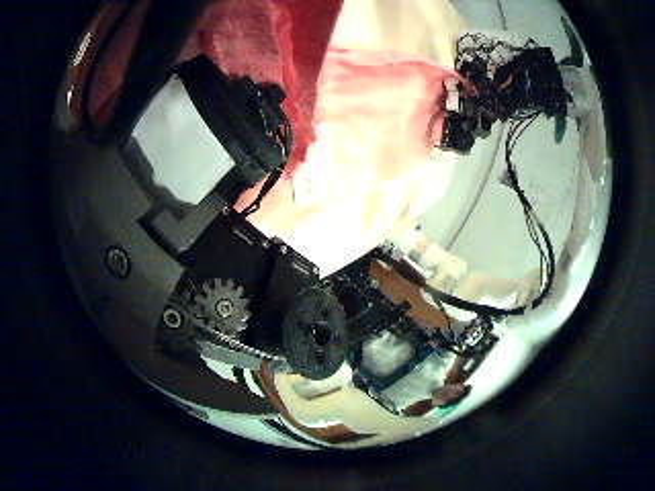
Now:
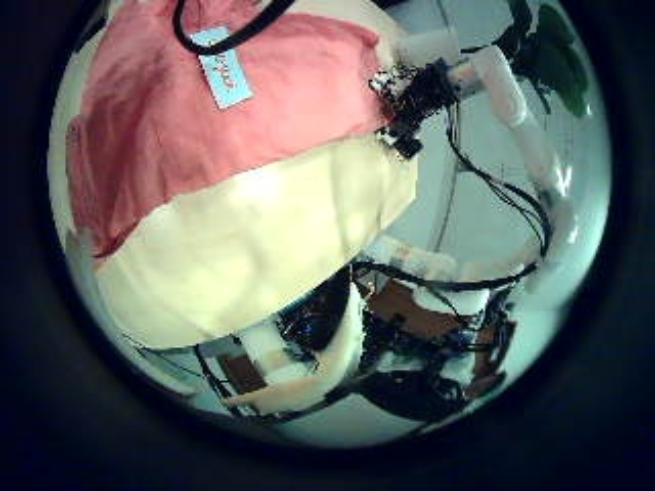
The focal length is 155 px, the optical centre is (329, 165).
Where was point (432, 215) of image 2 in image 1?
[457, 210]
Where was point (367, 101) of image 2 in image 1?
[425, 102]
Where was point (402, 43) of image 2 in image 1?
[463, 36]
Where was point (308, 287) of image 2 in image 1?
[337, 265]
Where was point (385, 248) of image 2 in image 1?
[409, 239]
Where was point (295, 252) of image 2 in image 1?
[335, 238]
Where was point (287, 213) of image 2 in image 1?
[335, 209]
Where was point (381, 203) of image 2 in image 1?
[415, 198]
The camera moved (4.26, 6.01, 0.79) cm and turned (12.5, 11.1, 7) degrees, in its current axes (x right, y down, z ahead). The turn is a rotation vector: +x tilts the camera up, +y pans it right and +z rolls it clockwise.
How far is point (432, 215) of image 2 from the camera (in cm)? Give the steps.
In image 1: (457, 210)
Lens distortion: too large to triangulate
Estimated depth: about 105.7 cm
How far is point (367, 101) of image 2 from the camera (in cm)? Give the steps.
In image 1: (425, 102)
Lens distortion: too large to triangulate
Estimated depth: about 32.6 cm
